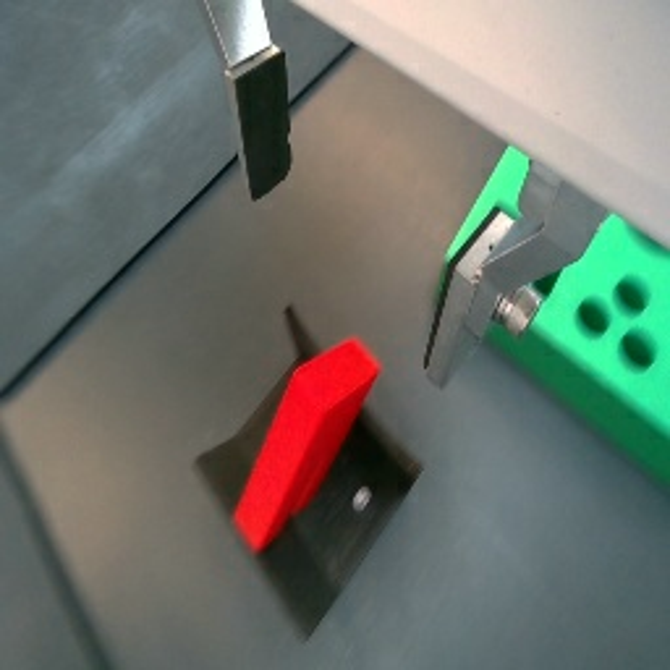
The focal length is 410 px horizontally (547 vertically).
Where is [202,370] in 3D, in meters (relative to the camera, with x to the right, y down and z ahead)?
(-0.107, 0.023, 0.352)

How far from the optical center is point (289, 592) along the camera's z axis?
0.265 meters

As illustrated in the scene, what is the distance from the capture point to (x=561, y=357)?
0.289 m

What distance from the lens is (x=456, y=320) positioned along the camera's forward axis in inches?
4.60

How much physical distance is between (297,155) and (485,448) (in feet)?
0.892

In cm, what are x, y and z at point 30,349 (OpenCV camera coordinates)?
(-26.4, 1.0, 35.9)

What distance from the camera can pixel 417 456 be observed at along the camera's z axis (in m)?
0.318

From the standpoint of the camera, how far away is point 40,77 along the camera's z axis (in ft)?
1.107

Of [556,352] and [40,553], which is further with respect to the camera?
[40,553]

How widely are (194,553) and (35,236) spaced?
0.806 ft

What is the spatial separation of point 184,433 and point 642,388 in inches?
13.28

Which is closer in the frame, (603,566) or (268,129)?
(268,129)

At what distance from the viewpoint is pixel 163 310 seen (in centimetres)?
37.2

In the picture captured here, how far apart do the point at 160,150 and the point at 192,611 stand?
0.983 ft

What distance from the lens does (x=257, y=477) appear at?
0.803 ft

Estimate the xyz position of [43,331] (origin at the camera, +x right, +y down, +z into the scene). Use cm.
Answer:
(-25.4, -0.3, 36.1)

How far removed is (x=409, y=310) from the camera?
0.355m

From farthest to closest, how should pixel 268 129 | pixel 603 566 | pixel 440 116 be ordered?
1. pixel 440 116
2. pixel 603 566
3. pixel 268 129

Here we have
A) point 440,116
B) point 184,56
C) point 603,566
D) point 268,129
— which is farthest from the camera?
point 440,116

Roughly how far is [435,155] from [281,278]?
0.178 metres

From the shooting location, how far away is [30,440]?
345mm

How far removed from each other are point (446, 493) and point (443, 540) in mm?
26

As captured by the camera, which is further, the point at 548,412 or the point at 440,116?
the point at 440,116
